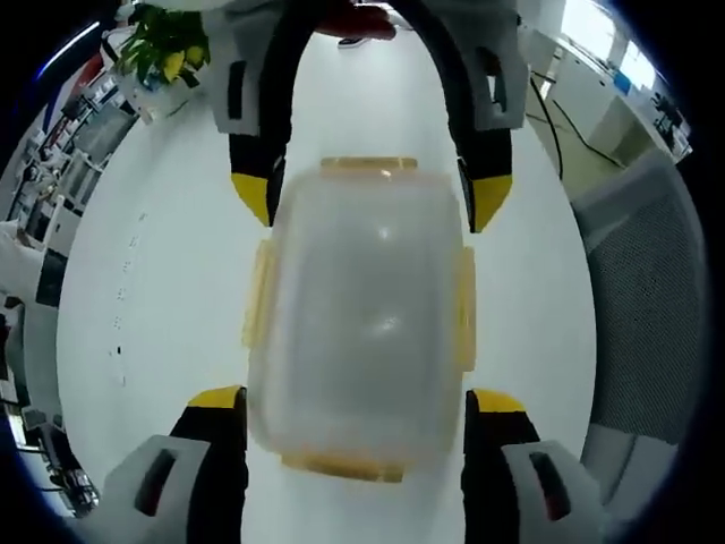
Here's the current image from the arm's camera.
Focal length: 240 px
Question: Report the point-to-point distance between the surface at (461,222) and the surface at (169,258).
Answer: 323 millimetres

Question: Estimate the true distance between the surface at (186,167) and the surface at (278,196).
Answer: 300 millimetres

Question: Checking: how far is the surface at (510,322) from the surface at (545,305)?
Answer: 45 millimetres

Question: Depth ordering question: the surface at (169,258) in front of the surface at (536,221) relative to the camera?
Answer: No

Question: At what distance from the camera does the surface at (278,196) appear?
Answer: 120 millimetres

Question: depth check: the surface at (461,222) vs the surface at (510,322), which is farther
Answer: The surface at (461,222)

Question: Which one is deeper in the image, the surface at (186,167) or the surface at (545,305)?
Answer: The surface at (186,167)

